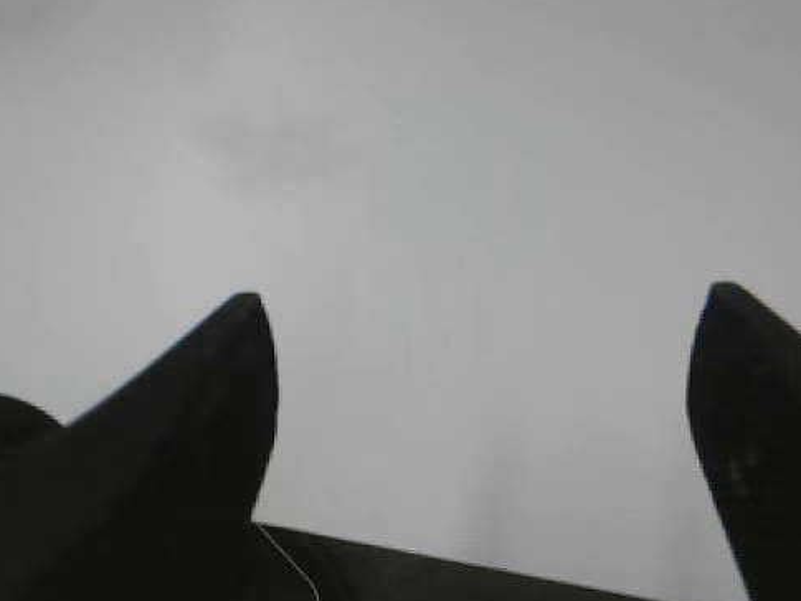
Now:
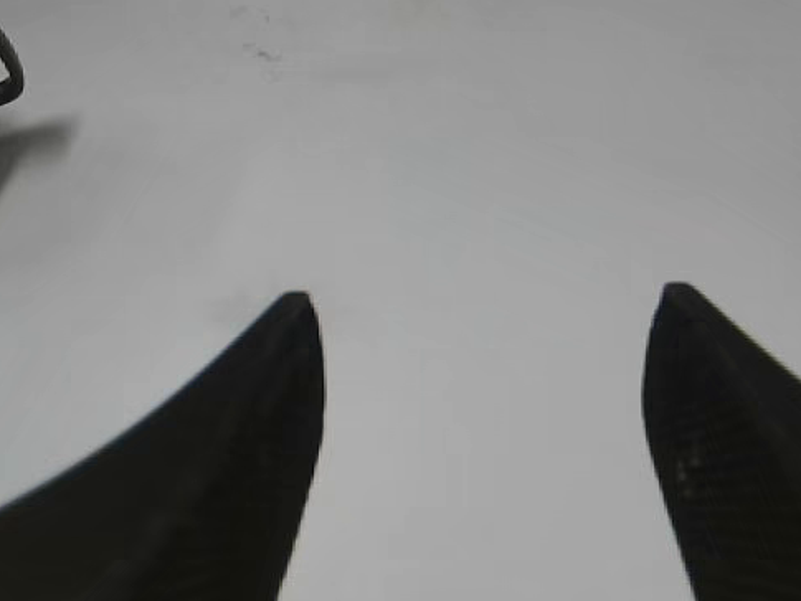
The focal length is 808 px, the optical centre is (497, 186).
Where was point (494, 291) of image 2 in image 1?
[513, 161]
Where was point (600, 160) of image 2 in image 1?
[661, 19]
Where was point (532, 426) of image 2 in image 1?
[528, 319]
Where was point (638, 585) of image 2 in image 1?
[601, 491]
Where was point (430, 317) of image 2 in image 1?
[439, 180]
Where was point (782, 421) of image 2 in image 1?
on the gripper
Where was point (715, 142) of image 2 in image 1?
[797, 19]
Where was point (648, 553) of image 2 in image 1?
[617, 463]
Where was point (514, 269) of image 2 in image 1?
[539, 139]
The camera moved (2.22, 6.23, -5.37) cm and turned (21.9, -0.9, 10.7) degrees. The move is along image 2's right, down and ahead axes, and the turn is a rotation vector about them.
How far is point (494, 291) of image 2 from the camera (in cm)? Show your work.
Same point in image 1: (513, 161)
Lens distortion: small
Without the rotation = (513, 161) rotated by (-21.9, 0.9, -10.7) degrees = (552, 476)
Parallax in y = 476 - 291 = 185 px
Pixels from centre = 476 - 186 = 290 px
Depth = (focal length · move down - pixels from centre · move ahead) / parallax = (808 · 6.23 - 290 · (-5.37)) / 185 = (5033.84 - (-1557.3)) / 185 = 6591.14 / 185 = 35.6 cm
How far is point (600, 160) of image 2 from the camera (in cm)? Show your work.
Same point in image 1: (661, 19)
Lens distortion: small
Without the rotation = (661, 19) rotated by (-21.9, 0.9, -10.7) degrees = (668, 301)
Parallax in y = 301 - 160 = 141 px
Pixels from centre = 301 - 186 = 115 px
Depth = (focal length · move down - pixels from centre · move ahead) / parallax = (808 · 6.23 - 115 · (-5.37)) / 141 = (5033.84 - (-617.55)) / 141 = 5651.39 / 141 = 40.1 cm
